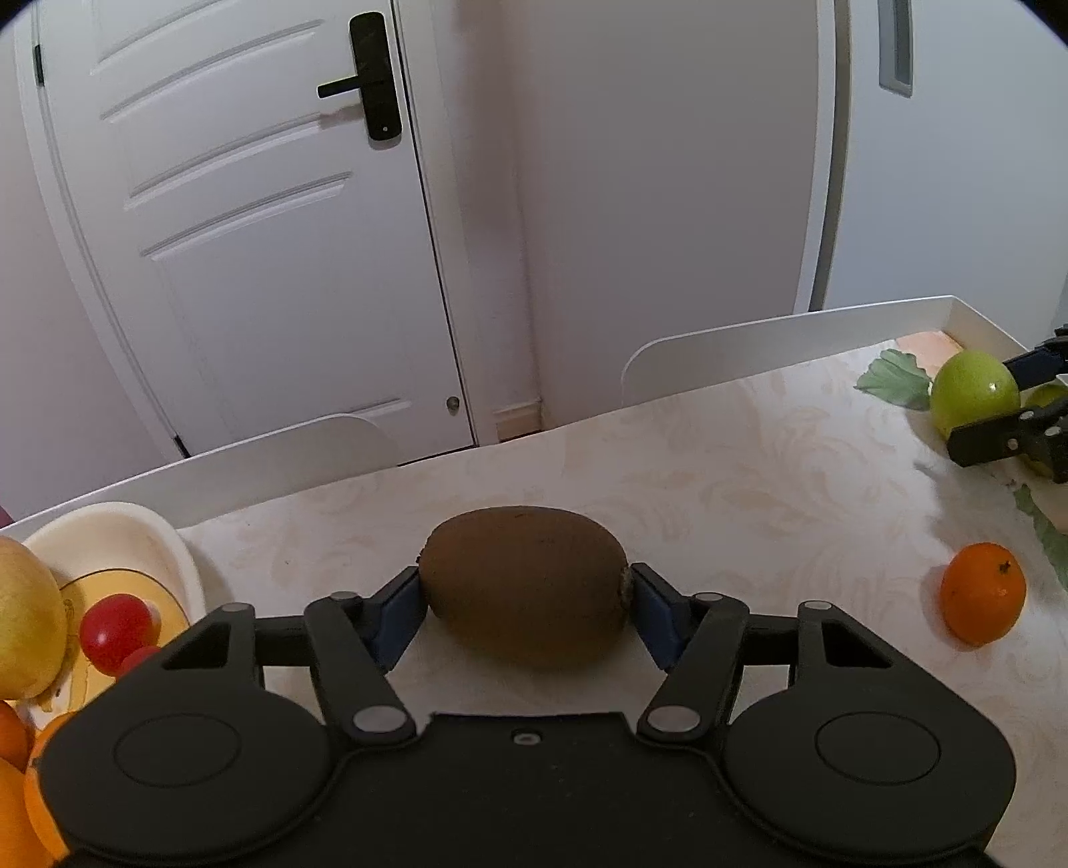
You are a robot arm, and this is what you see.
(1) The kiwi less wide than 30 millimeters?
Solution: no
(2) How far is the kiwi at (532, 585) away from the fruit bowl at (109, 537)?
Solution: approx. 197 millimeters
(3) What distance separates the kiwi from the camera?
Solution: approx. 125 millimeters
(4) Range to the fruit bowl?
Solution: approx. 165 millimeters
